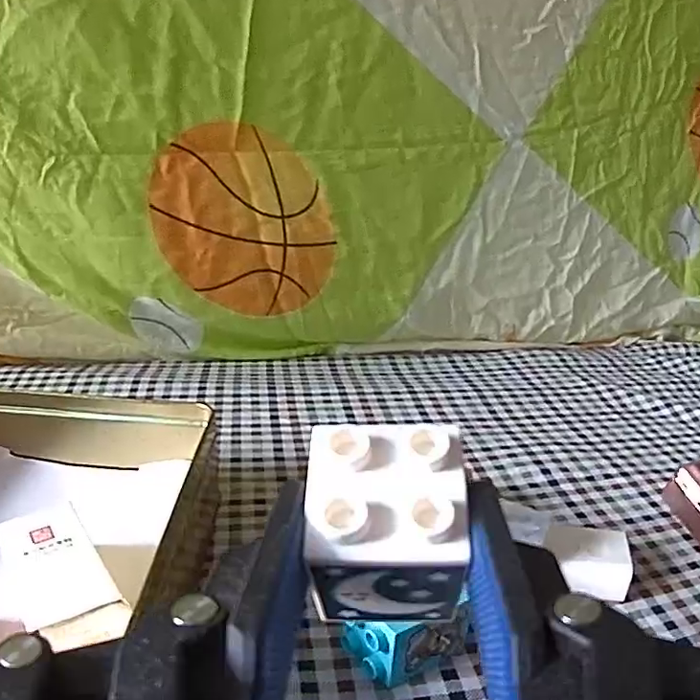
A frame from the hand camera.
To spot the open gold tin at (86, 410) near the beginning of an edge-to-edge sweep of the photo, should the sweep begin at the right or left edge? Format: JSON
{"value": "left"}
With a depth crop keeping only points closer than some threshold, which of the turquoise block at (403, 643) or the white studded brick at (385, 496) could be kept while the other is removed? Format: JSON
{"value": "the white studded brick"}
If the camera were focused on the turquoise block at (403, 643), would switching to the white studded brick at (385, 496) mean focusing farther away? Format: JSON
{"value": "no"}
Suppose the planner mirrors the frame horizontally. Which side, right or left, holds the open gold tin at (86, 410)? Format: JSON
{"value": "right"}
